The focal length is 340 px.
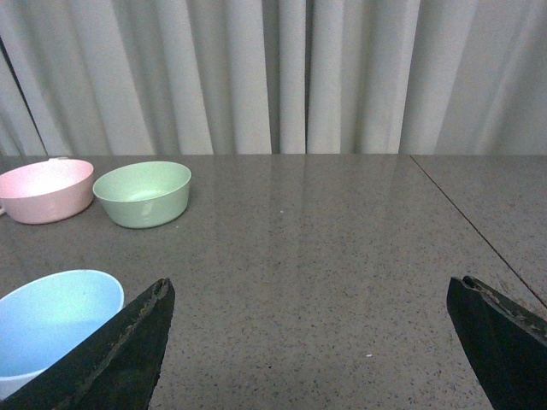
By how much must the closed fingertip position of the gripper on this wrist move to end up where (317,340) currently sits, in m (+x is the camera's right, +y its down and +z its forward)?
(0.027, 0.082, 0.170)

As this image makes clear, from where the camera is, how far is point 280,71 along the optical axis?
56.2 centimetres

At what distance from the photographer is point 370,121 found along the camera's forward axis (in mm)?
615

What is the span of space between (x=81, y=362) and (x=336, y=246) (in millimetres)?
335

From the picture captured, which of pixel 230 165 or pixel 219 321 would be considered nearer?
pixel 219 321

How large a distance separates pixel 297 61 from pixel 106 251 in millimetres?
399

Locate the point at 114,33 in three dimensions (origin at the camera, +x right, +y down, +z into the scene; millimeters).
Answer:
(-248, -274, 527)

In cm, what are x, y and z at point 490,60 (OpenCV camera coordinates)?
(36.7, -25.3, 57.2)

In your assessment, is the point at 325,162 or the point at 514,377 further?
the point at 325,162

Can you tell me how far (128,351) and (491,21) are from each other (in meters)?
0.684

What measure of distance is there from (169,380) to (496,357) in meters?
0.224

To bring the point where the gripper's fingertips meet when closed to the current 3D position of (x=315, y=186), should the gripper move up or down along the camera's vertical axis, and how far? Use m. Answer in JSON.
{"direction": "up", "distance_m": 0.056}

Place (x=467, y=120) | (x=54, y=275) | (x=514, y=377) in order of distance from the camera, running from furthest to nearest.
(x=467, y=120) → (x=54, y=275) → (x=514, y=377)

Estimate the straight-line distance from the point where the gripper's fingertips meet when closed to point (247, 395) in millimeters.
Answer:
171

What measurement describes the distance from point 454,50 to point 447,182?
0.216m

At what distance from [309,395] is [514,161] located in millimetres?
595

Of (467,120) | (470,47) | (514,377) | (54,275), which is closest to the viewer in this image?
(514,377)

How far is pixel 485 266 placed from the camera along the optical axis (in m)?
0.349

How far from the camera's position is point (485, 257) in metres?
0.363

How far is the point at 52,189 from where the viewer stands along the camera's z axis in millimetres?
482

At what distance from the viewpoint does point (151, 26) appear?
21.11 inches

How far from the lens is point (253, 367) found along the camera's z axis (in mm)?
251

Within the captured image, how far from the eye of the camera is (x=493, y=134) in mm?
649

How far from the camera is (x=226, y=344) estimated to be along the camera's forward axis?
0.268m

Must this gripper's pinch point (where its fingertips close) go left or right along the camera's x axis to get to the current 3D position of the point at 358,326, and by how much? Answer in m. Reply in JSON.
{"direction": "right", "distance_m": 0.063}

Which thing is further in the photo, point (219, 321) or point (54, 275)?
point (219, 321)

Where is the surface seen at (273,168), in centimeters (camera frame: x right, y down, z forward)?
(0.0, -6.8, 57.5)
